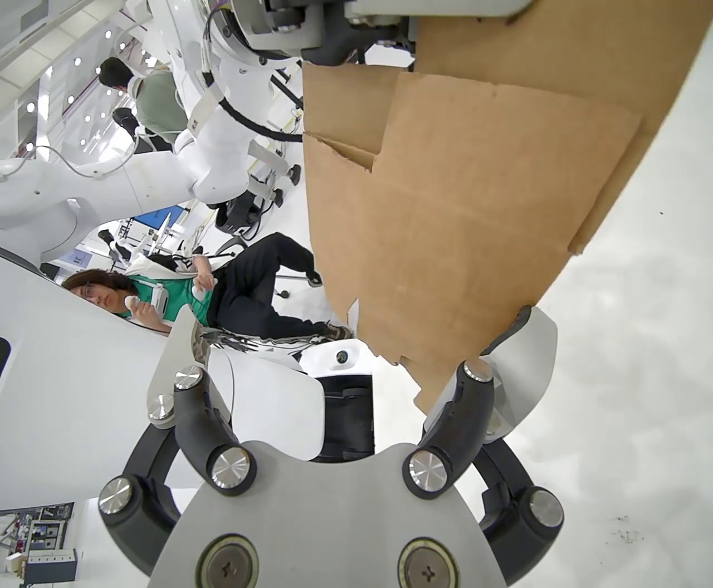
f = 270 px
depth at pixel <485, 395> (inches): 2.8
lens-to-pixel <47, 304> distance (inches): 10.7
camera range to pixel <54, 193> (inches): 13.4
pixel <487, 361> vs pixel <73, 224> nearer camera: pixel <487, 361>
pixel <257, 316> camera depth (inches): 44.7
